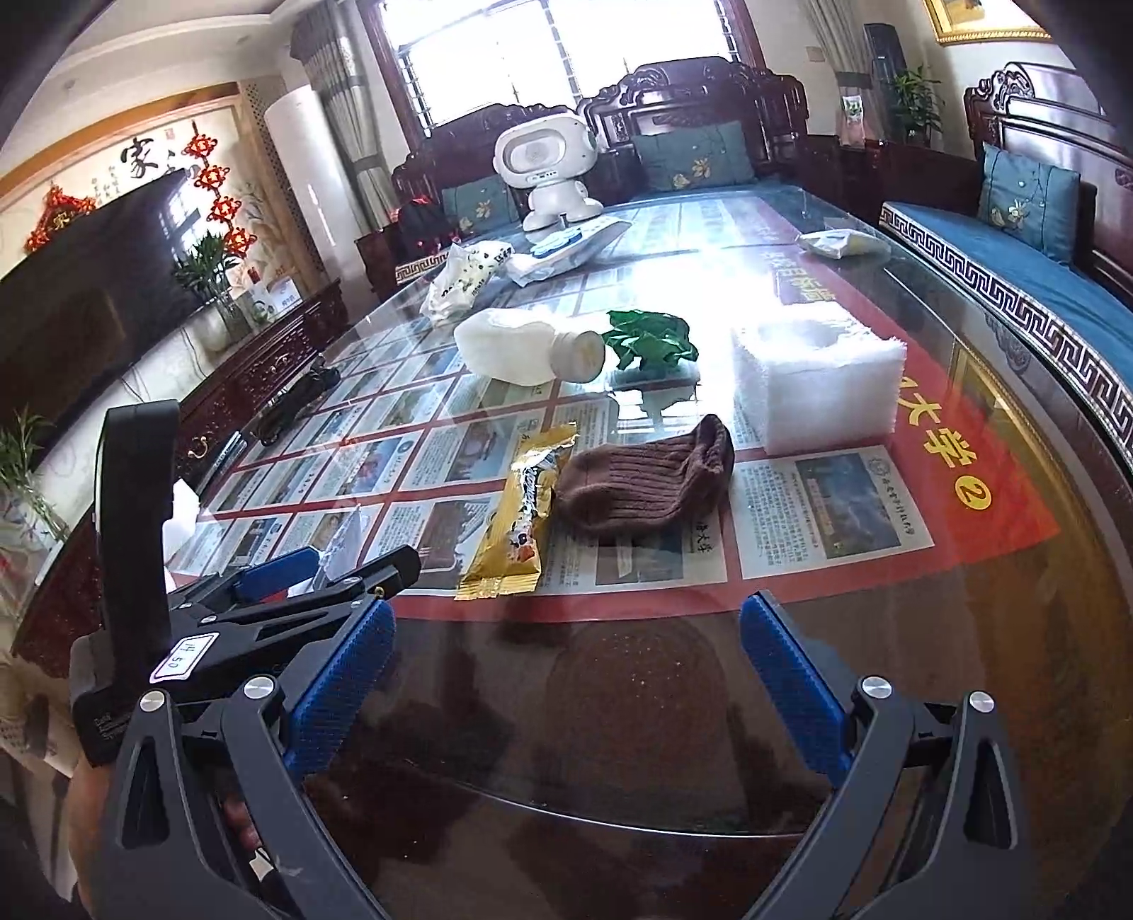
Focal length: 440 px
Between the white foam block at pixel (820,381) and the bottle at pixel (517,346), the greater distance from the camera belongs to the bottle.
The bottle at pixel (517,346) measures 0.056 meters across.
